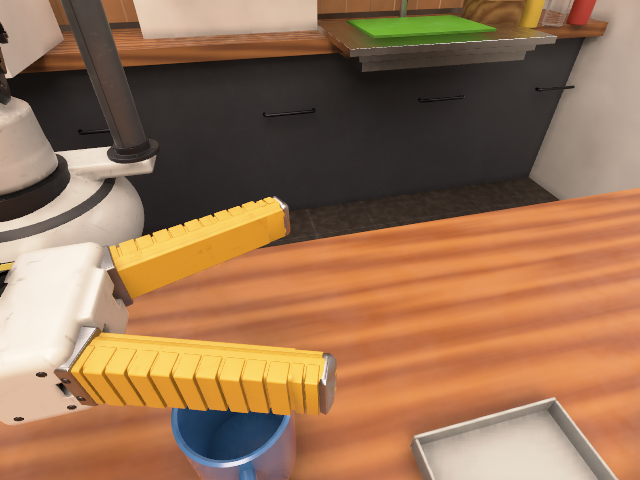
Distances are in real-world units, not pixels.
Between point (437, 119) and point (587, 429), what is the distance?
6.332 feet

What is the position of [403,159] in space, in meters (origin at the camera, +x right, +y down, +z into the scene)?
(0.485, -0.468, 2.135)

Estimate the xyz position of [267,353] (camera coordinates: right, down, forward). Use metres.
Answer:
(-0.025, 0.053, 0.173)

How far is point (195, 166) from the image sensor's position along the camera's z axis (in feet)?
6.09

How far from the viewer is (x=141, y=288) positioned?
0.775 feet

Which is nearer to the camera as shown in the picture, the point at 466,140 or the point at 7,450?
the point at 7,450

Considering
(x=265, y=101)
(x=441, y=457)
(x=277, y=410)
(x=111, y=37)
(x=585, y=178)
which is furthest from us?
(x=585, y=178)

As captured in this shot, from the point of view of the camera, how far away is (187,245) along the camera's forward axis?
9.38 inches

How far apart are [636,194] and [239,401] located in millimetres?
764

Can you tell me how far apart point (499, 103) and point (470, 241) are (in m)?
1.87

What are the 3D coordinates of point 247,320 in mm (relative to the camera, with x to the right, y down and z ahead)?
(-85, 94, 430)

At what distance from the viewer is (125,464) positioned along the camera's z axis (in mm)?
313

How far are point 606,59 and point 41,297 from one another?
8.119ft

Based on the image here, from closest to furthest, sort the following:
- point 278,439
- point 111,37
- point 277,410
1. point 277,410
2. point 278,439
3. point 111,37

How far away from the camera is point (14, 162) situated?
1.781 feet

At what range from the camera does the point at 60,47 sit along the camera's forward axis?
4.680ft

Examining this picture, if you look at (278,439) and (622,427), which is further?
(622,427)

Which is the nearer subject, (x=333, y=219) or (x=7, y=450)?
(x=7, y=450)

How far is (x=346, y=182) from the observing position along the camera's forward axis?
2.14 metres

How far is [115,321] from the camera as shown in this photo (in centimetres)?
21.3

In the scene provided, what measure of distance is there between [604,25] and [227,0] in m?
1.81

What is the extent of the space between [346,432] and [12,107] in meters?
0.65

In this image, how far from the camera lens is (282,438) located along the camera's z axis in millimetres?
245
